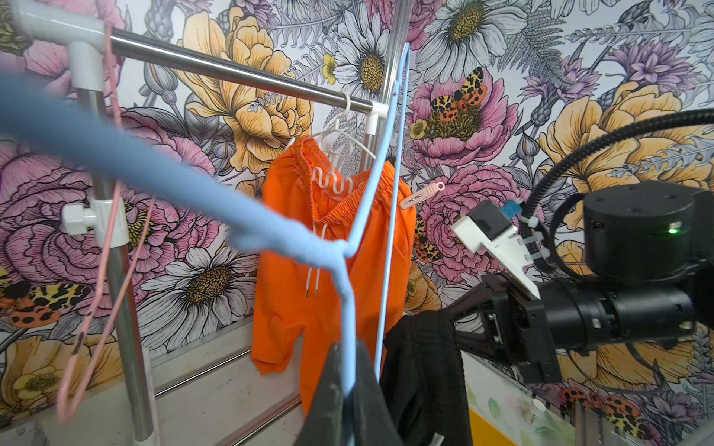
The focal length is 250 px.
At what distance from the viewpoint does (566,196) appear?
0.594 metres

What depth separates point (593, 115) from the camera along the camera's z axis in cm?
54.8

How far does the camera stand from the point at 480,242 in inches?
9.64

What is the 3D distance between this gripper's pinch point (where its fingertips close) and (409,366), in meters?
0.193

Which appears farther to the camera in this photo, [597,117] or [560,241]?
[560,241]

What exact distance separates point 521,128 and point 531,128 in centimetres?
2.0

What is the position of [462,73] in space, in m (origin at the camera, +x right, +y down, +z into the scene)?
(0.321, -0.378, 0.711)

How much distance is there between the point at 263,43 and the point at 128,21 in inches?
9.14

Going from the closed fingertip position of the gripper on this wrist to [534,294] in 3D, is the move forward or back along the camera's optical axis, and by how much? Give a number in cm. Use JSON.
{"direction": "forward", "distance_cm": 12.9}

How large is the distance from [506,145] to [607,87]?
0.204m

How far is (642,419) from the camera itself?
0.558 metres

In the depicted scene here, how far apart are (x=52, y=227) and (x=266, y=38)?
50.1 cm

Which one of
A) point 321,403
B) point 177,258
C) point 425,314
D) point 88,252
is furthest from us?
point 177,258

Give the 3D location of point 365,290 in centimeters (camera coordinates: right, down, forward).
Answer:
(2.6, 11.4, 40.5)

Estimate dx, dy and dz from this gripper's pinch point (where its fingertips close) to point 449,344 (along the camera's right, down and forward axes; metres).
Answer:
(0.099, 0.070, 0.154)

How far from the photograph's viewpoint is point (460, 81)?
28.17 inches

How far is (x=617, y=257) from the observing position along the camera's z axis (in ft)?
0.643

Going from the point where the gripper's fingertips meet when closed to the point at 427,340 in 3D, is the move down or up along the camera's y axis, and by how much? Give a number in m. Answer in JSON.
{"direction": "down", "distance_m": 0.068}

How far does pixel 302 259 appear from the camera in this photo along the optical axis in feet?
0.221

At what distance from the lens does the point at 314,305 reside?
53.0 cm

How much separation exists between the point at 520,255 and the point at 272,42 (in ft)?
2.002

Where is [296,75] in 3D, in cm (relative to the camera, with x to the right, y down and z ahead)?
(-13.1, -32.8, 62.5)

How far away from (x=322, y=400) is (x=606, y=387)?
87.4cm

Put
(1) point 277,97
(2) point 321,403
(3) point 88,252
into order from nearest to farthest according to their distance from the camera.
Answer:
(2) point 321,403 → (3) point 88,252 → (1) point 277,97

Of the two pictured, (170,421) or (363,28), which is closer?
(170,421)

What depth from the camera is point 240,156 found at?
0.579 meters

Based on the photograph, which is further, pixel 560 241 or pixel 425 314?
pixel 560 241
